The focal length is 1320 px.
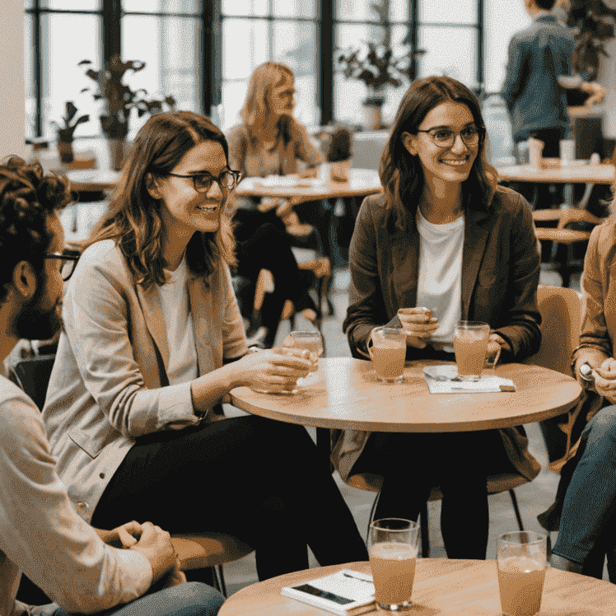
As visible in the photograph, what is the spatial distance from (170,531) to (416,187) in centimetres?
107

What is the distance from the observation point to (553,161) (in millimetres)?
7225

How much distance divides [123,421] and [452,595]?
3.30ft

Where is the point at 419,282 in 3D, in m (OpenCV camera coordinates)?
(0.28, -0.06, 3.29)

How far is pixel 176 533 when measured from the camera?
9.09ft

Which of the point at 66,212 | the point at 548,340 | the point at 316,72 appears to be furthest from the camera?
the point at 316,72

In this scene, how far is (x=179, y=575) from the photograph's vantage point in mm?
2249

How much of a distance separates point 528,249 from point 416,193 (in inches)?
12.3

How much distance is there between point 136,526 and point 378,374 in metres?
0.84

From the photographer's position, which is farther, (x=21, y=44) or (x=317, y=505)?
(x=21, y=44)

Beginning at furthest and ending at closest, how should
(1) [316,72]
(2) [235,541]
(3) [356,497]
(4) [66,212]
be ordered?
1. (1) [316,72]
2. (4) [66,212]
3. (3) [356,497]
4. (2) [235,541]

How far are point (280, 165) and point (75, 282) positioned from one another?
12.9 feet

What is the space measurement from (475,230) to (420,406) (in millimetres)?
719

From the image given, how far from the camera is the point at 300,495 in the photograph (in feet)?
9.09

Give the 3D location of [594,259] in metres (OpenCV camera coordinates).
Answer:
(0.69, -0.11, 3.14)

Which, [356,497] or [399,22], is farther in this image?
[399,22]

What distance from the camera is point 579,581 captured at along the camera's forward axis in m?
2.00

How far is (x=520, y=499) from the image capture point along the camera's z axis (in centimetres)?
446

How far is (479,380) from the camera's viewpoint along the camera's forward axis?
2.89 m

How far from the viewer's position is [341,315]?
768 centimetres

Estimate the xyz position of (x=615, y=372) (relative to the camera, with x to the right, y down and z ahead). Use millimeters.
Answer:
(654, 138, 2789)

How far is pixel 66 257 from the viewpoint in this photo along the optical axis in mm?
2210

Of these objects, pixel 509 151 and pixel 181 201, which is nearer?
pixel 181 201
